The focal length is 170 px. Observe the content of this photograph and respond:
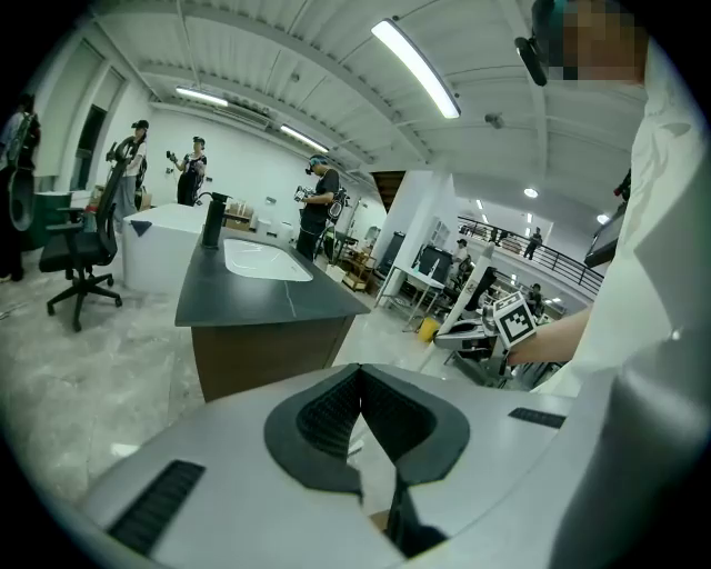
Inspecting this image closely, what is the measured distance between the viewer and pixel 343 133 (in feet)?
9.324

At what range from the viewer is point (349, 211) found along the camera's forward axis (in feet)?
16.037

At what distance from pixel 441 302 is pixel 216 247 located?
3.127 metres

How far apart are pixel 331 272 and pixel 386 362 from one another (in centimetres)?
199.6

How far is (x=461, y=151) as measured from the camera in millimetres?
1999

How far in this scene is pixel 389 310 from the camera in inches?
109.05

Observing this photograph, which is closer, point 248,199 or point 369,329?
point 369,329

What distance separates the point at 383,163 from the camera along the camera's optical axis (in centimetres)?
335.7

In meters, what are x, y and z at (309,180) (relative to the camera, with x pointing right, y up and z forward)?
(-1.351, 2.919, 4.314)

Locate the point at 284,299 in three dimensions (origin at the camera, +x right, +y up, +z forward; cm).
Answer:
(-17.0, -4.2, 38.2)

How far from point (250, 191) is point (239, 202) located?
56.1 cm

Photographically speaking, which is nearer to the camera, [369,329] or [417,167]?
[369,329]

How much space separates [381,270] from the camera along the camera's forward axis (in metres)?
3.485

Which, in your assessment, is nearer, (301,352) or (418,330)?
(301,352)

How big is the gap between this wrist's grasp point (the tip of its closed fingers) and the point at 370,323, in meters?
2.030

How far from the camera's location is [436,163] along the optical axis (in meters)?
2.411

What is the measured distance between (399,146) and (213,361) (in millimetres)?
3795

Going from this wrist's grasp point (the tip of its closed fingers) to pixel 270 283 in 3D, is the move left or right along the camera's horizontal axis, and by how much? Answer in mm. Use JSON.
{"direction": "left", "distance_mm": 237}

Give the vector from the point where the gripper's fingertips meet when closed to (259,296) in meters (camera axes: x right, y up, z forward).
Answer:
(-0.226, 0.021, 0.236)

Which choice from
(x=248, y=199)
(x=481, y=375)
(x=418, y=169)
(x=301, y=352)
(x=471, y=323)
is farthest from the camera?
(x=248, y=199)

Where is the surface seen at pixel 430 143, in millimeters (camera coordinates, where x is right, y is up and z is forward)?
(1239, 2317, 2210)

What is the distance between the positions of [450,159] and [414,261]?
6.227 feet

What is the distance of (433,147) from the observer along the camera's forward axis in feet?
7.406

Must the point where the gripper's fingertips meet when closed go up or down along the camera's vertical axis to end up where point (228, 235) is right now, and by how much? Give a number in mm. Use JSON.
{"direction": "up", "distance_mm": 278}

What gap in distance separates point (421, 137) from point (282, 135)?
3.351 m

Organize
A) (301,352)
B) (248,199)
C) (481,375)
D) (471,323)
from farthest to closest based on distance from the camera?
(248,199) → (481,375) → (301,352) → (471,323)

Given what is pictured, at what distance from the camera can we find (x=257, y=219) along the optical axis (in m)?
3.837
